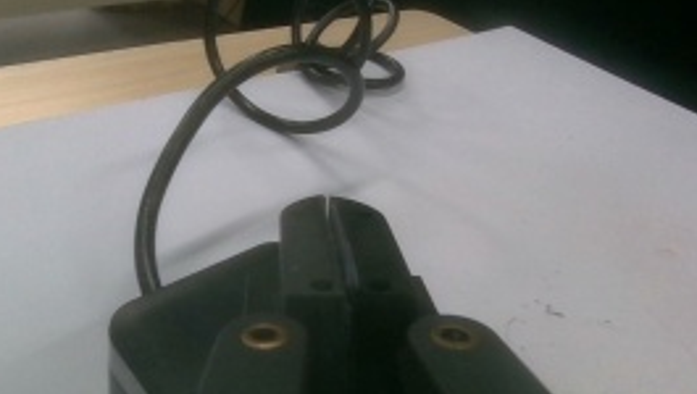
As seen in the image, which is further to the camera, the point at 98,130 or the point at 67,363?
the point at 98,130

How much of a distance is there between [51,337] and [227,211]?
0.10 m

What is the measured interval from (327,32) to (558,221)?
0.25 meters

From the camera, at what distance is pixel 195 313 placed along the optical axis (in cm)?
13.2

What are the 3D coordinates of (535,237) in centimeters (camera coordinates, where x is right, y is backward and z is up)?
(9.2, -30.0, -2.1)

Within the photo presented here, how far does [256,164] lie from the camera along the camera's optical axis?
287mm

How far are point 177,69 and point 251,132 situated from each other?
4.26 inches

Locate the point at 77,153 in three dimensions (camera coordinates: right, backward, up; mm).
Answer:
(-127, -255, 21)

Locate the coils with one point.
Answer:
[293,40]

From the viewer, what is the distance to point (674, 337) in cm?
26.6

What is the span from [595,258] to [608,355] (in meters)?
0.07

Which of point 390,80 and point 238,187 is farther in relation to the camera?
point 390,80

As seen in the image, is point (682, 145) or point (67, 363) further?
point (682, 145)

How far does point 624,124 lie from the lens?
1.463ft

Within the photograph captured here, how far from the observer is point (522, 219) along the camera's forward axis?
310mm

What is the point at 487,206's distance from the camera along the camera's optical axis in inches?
12.29

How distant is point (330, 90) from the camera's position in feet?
1.23

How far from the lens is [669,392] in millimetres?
239
